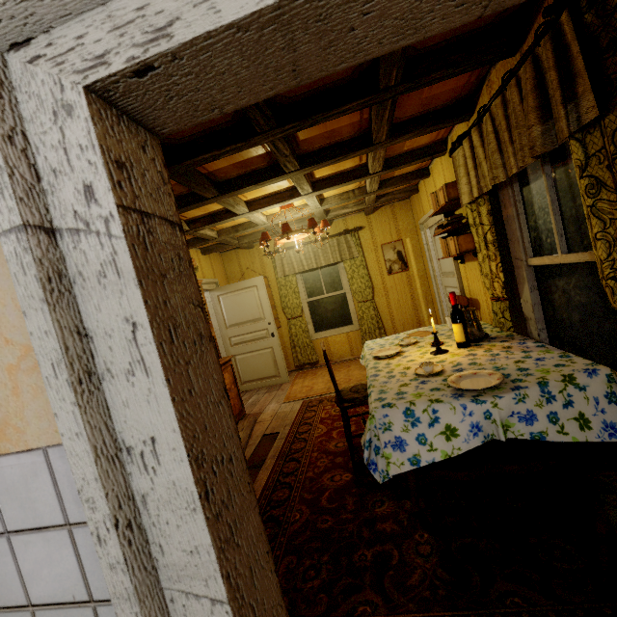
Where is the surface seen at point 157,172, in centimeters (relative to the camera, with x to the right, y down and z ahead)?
(-36, -33, 74)

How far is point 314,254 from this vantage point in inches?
248

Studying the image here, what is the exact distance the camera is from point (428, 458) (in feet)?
5.53

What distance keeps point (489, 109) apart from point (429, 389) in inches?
77.4

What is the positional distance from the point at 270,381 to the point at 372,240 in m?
3.45

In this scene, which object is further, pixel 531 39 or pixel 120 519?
pixel 531 39

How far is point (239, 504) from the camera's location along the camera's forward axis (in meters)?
0.75

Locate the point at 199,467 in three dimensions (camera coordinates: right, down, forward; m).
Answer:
(-0.23, 0.33, 0.64)

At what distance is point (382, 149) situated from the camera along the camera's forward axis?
3.04 m

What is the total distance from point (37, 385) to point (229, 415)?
16.5 inches

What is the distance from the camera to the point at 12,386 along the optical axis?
0.67 metres

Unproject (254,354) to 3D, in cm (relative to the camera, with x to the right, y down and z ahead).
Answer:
(-105, 89, 597)

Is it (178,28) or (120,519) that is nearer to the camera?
(178,28)

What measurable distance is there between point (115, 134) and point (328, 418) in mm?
3776

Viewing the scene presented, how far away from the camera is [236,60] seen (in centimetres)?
60

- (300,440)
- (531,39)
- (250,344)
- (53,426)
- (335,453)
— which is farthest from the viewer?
(250,344)

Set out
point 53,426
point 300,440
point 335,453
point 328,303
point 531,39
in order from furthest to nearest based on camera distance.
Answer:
1. point 328,303
2. point 300,440
3. point 335,453
4. point 531,39
5. point 53,426

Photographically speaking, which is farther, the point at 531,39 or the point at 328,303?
the point at 328,303

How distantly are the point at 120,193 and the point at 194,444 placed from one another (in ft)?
1.72

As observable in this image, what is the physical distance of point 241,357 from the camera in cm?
602

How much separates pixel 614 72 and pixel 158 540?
2.13 metres

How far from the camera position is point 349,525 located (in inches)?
83.8

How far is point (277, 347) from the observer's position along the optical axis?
19.3 feet
